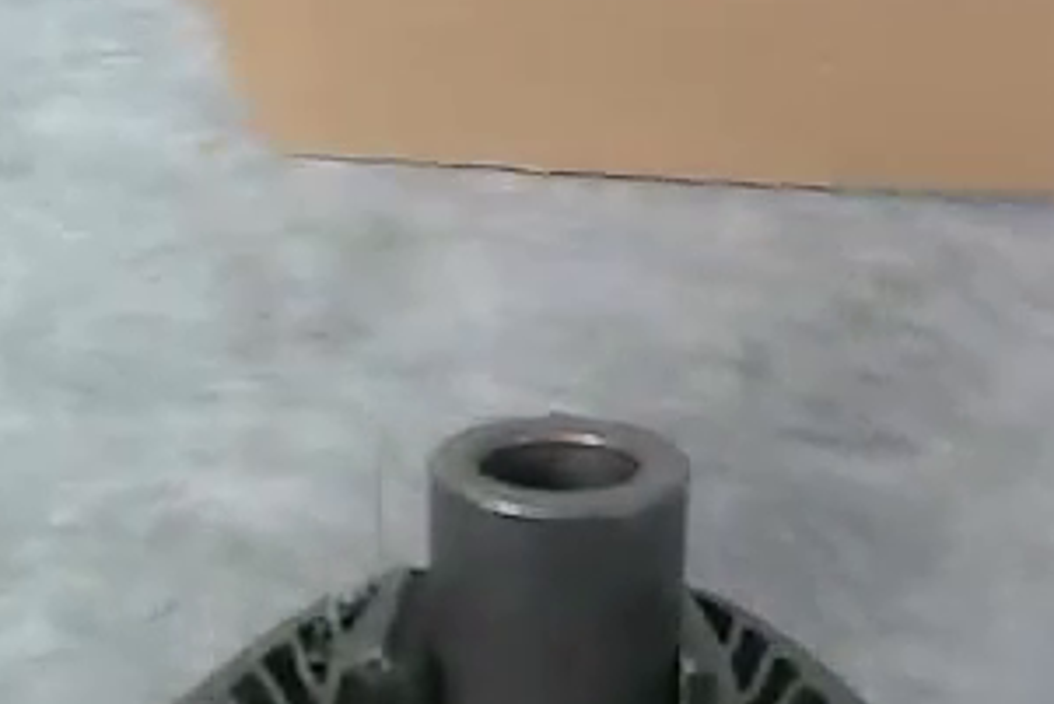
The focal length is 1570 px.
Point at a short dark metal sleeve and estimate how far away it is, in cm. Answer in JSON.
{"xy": [555, 513], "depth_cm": 11.5}
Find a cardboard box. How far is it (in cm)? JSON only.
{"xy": [541, 29], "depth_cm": 31.8}
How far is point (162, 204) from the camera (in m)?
0.367
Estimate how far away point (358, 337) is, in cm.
33.9
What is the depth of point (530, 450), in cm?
13.1
